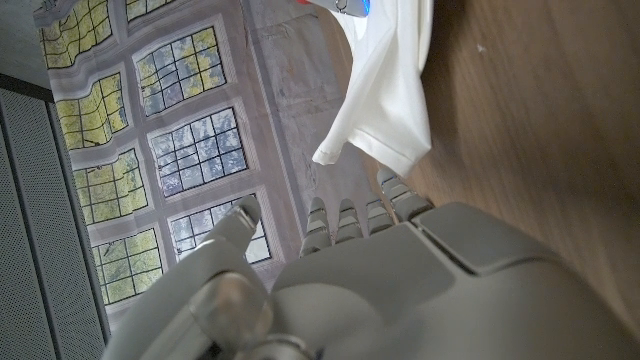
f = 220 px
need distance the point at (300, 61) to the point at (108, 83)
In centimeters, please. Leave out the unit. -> 59.6
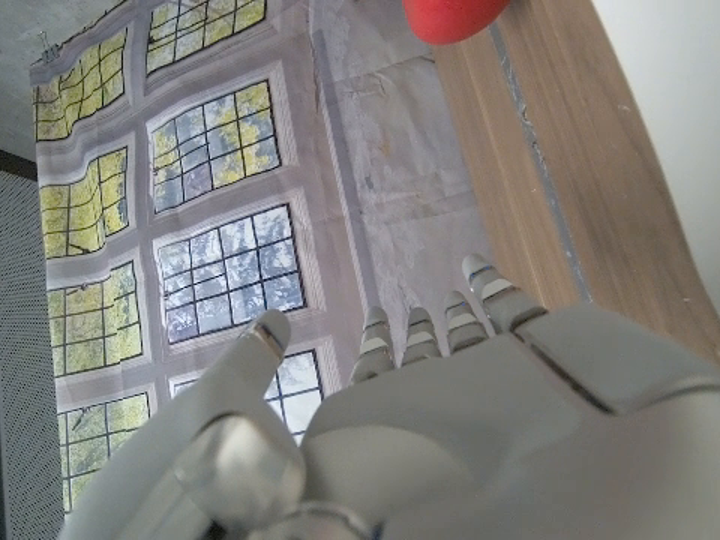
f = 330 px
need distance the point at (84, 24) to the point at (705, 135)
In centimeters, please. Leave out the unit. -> 120.6
